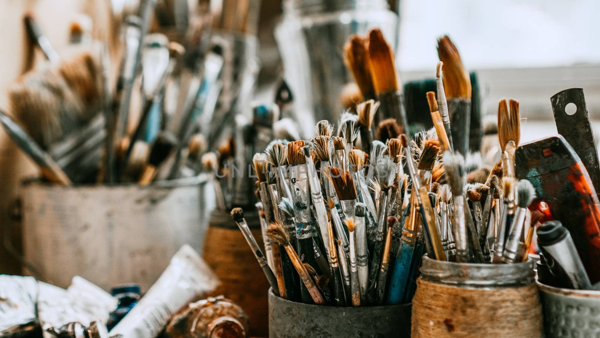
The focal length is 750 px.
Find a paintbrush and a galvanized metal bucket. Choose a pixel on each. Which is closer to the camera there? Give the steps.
Paintbrush: pixel (455, 94), depth ≈ 49.9 cm
Galvanized metal bucket: pixel (111, 230), depth ≈ 66.6 cm
Compare the depths: 49.9 < 66.6
Answer: paintbrush
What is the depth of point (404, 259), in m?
0.44
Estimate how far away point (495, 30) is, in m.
0.90
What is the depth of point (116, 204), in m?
0.67
